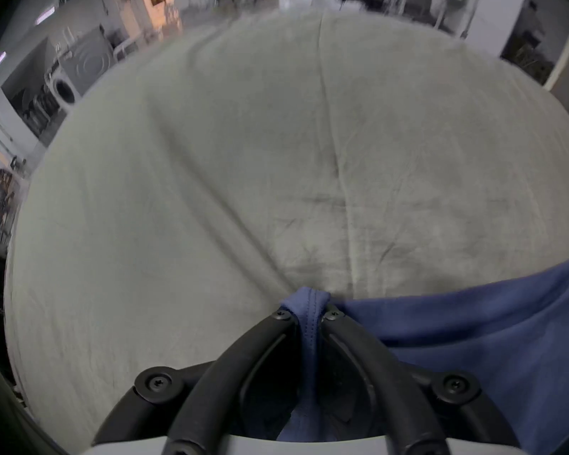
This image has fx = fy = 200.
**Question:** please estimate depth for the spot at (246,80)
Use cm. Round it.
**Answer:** 17 centimetres

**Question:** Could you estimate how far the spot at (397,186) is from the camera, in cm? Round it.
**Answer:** 11 centimetres

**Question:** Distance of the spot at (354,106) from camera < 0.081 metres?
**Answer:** no

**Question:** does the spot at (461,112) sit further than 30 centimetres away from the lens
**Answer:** no

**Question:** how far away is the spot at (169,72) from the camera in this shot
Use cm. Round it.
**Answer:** 22 centimetres

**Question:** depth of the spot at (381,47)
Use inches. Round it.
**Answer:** 7 inches

